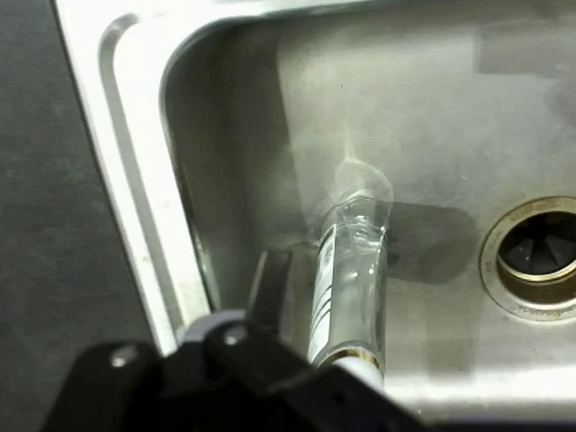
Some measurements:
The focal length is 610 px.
Tell me the distance between the camera and pixel (252, 108). Answer in a sentence.
Relative to the camera, pixel (252, 108) sits at a depth of 43.6 cm.
Hey, which is nearer the camera, pixel (544, 250) or the rectangular stainless-steel sink at (447, 101)? Answer in a sentence.
Of pixel (544, 250) and the rectangular stainless-steel sink at (447, 101), the one in front from the camera's view is the rectangular stainless-steel sink at (447, 101).
Please tell me the depth of pixel (8, 117) as seen from the camera. Answer in a sentence.
The distance between the lens and pixel (8, 117) is 34.9 cm.
If I drew a straight line from pixel (571, 7) to the rectangular stainless-steel sink at (447, 101), how long would it be? Answer in a sentence.
The Euclidean distance from pixel (571, 7) to the rectangular stainless-steel sink at (447, 101) measures 10.2 cm.
Distance between pixel (146, 219) and pixel (544, 250) please
Answer in a sentence.
The direct distance between pixel (146, 219) and pixel (544, 250) works out to 33.6 cm.
Is pixel (252, 368) at less than 20 cm from the camera?
yes
Which of pixel (146, 219) and pixel (315, 374) is at the front, depth-wise? Answer in a sentence.
From the camera's viewpoint, the closer of pixel (146, 219) and pixel (315, 374) is pixel (315, 374).
